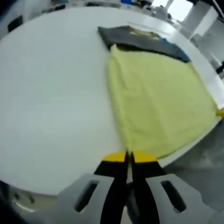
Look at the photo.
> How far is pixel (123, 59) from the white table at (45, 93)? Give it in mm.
167
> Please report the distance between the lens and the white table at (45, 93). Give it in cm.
14.0
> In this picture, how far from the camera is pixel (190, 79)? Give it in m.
0.221
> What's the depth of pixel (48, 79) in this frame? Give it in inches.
5.9
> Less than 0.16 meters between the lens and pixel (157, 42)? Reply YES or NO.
NO.
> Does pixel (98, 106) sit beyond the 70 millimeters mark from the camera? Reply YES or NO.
YES.
